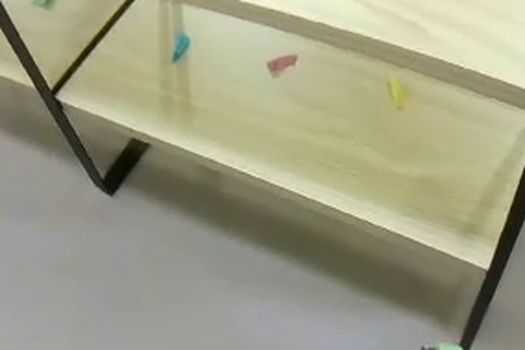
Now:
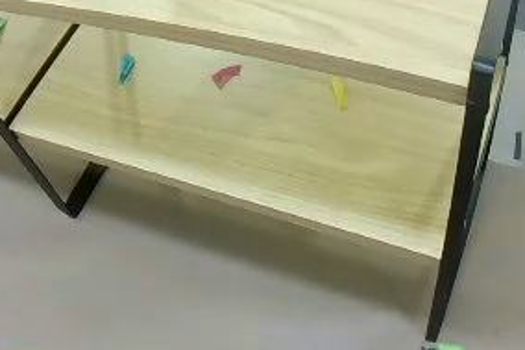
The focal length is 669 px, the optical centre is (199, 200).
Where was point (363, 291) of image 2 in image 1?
[397, 296]
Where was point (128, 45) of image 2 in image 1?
[184, 25]
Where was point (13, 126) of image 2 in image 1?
[59, 96]
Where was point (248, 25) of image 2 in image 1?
[324, 10]
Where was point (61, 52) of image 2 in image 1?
[115, 24]
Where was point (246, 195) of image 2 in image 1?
[294, 187]
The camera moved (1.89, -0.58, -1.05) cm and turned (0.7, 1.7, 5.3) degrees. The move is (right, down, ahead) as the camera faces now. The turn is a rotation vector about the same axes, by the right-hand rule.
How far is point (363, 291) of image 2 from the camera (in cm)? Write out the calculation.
In image 1: (397, 296)
Lens distortion: too large to triangulate
Depth ≈ 60.0 cm
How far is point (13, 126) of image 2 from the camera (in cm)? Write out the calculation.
In image 1: (59, 96)
Lens distortion: too large to triangulate
Depth ≈ 59.0 cm
